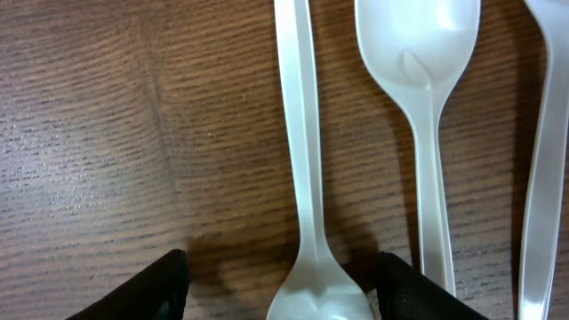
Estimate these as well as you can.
Looking through the wrist camera, do I go up or down to face the thin white plastic utensil @ (418, 34) head-on?

up

What is the projected distance from the fingertips to the thin white plastic utensil @ (418, 34) along the approach direction in meters?

0.021

To point the jaws dead-on at the white utensil handle @ (437, 269), how much should they move horizontally and vertically in the gripper's frame in meters?

0.054 right, 0.004 down

What lateral offset do the fingertips have to make up to be aligned with the thin white plastic utensil @ (418, 34) in meters?

0.041 right

